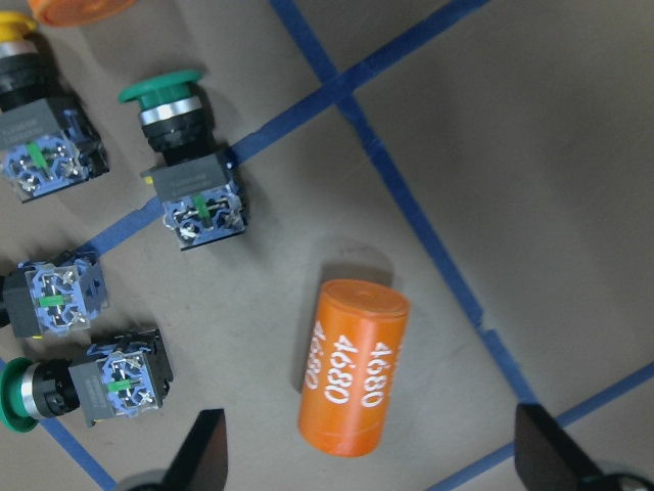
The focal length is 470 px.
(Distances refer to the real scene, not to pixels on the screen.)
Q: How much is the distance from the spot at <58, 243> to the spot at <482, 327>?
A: around 238 mm
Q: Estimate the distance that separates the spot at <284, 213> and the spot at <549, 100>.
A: around 149 mm
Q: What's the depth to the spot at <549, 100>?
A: around 244 mm
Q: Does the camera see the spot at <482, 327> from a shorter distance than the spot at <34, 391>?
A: no
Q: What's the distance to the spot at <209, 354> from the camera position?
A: around 270 mm
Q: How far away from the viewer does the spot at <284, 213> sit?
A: around 253 mm
